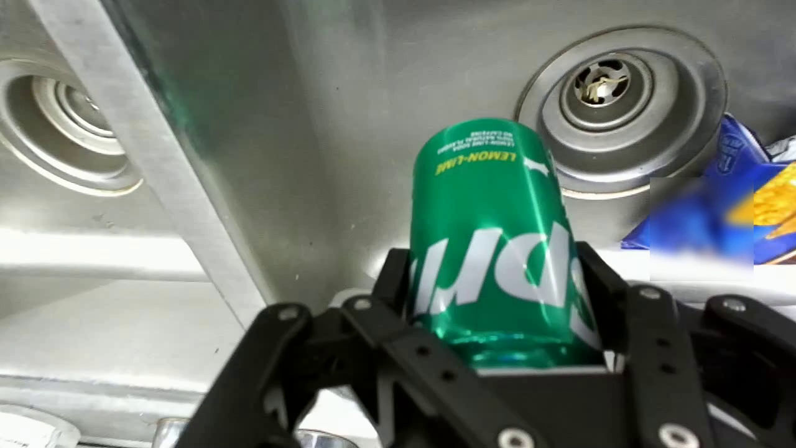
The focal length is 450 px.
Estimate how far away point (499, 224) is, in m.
0.14
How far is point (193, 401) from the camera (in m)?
0.33
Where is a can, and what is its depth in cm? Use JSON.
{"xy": [492, 205], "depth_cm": 14.0}
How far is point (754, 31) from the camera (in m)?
0.23
